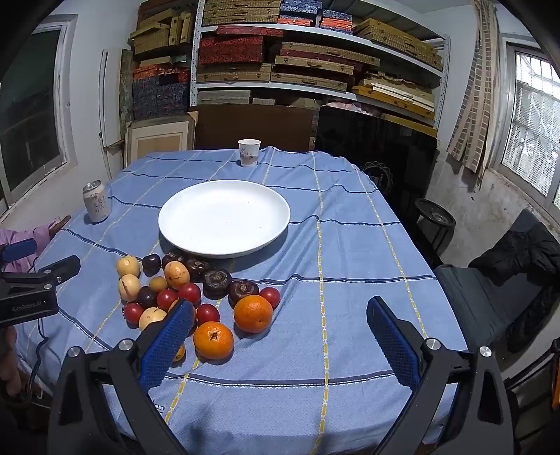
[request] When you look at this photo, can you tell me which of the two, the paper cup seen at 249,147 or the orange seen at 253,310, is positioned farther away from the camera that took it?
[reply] The paper cup.
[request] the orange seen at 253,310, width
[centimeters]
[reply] Around 4.6 centimeters.
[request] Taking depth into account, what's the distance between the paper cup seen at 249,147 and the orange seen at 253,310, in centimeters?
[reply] Around 54.7 centimeters.
